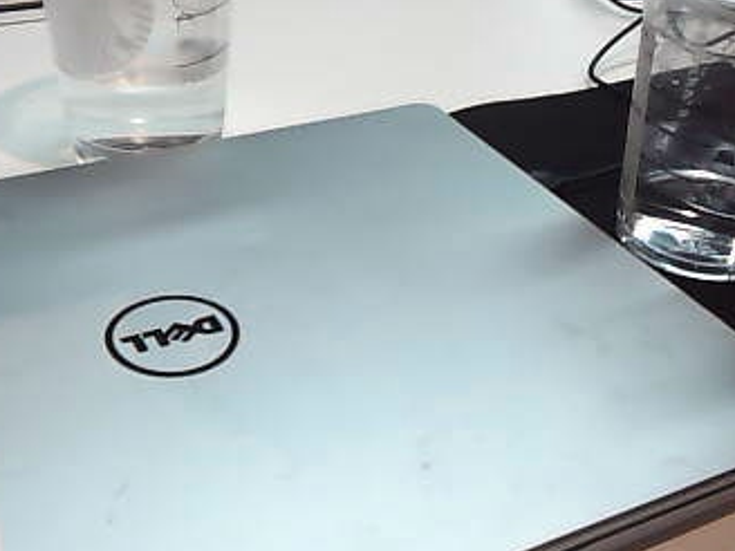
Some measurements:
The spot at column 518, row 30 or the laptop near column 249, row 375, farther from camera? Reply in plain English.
The spot at column 518, row 30, I'd say.
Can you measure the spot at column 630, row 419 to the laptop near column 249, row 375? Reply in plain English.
roughly 4.3 inches
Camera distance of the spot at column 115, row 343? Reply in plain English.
That's 11.8 inches.
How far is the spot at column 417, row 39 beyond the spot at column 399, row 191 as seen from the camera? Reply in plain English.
Around 7.4 inches deeper.
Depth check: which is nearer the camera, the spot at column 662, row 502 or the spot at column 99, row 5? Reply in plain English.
Going with the spot at column 662, row 502.
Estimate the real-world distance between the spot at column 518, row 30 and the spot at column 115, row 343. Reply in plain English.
About 14.8 inches apart.
